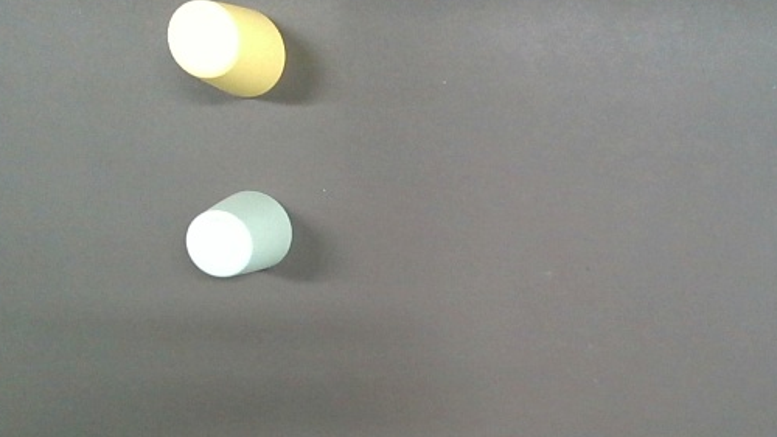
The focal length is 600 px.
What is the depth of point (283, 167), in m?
0.564
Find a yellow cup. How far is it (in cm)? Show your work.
Pixel: (222, 42)
Opposite edges: (173, 17), (281, 71)
Size in pixels = √((281 - 173)² + (71 - 17)²) = 121 px
Actual size ≈ 9.9 cm
Distance = focal length · actual size / size in pixels = 600 · 9.9 / 121 = 49.1 cm
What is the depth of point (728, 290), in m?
0.585
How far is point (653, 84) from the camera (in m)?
0.536
